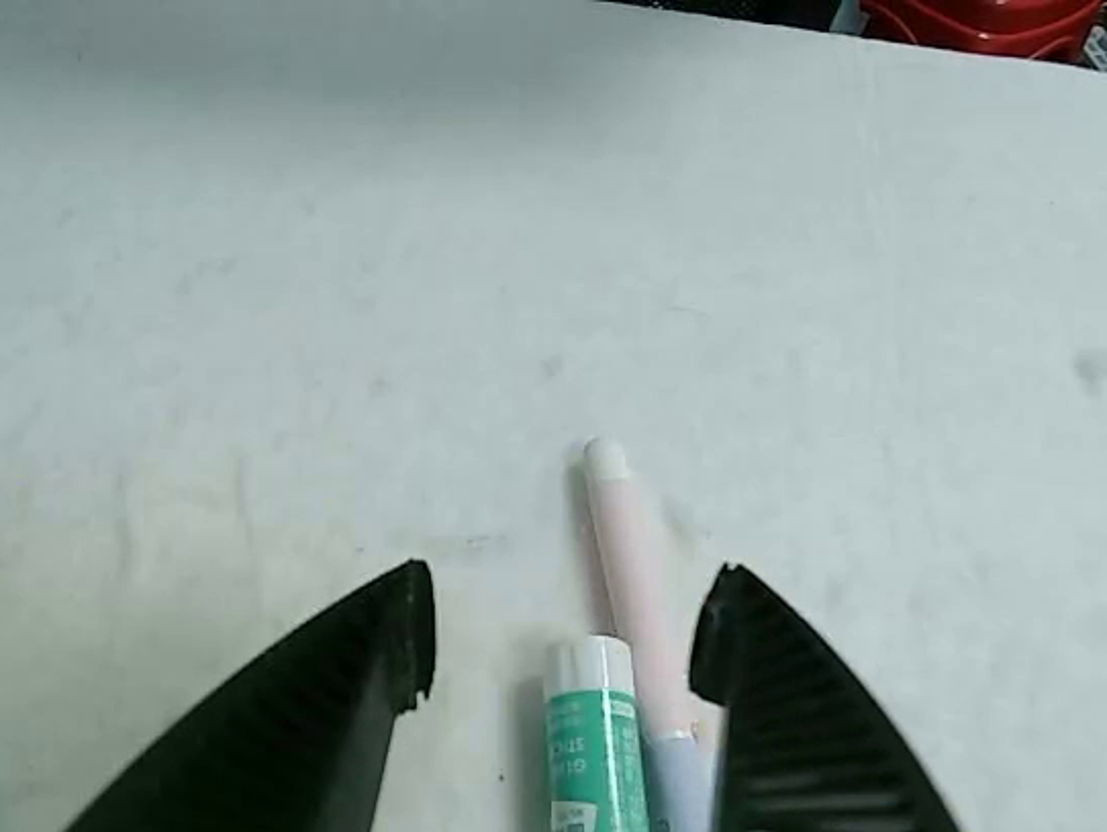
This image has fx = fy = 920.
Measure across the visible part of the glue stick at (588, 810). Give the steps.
Real span ≈ 2.5 cm
Opposite edges: (553, 813), (646, 807)
Span in pixels = sqrt((646 - 553)^2 + (813 - 807)^2) = 93 px
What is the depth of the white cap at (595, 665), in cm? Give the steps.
Real span ≈ 2.3 cm
Opposite edges: (548, 668), (630, 664)
Span in pixels = sqrt((630 - 548)^2 + (668 - 664)^2) = 82 px
Distance = focal length * real span / span in pixels = 920 * 2.3 / 82 = 25.8 cm
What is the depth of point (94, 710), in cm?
25.5
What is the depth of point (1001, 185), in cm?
43.5
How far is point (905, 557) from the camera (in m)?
0.308
